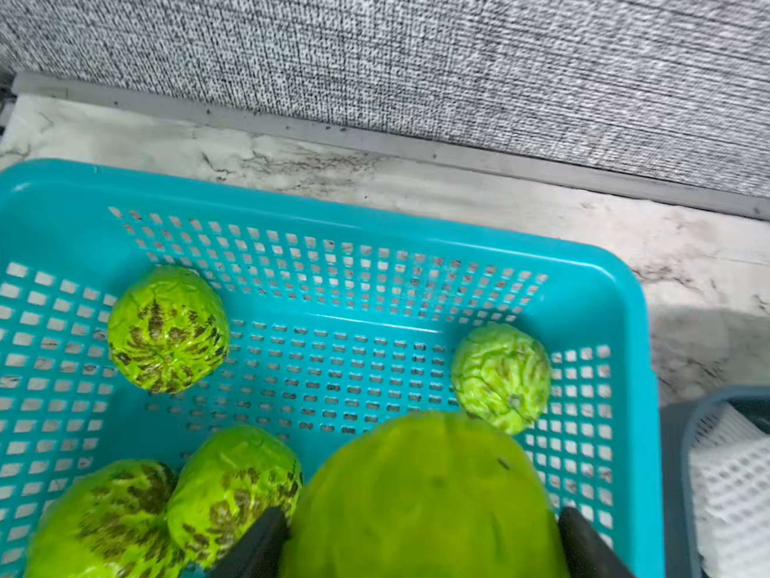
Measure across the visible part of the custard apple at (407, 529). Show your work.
Physical size ~ 5.5 cm
Edges: (291, 529), (558, 529)
Apparent size = 558 - 291 = 267 px
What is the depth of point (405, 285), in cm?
25.3
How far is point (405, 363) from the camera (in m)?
0.295
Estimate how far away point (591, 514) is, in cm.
21.9
